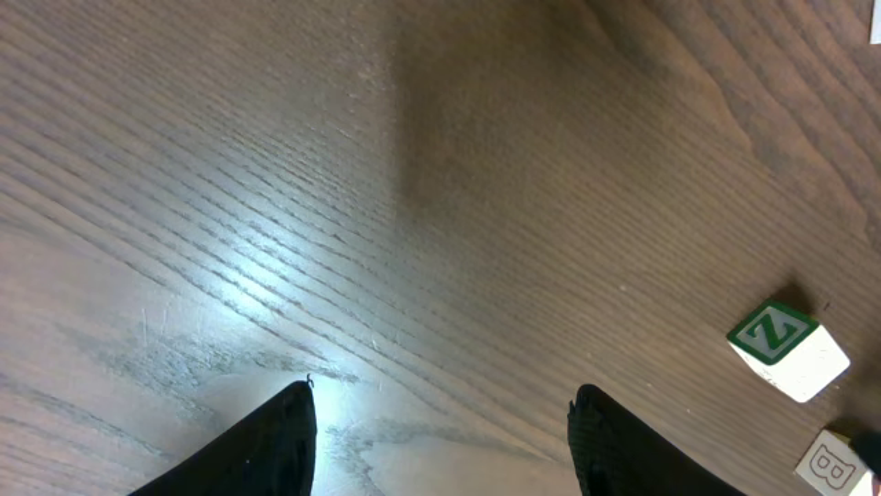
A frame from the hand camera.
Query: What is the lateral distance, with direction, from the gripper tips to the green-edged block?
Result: Right 160mm.
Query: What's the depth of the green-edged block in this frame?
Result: 212mm.
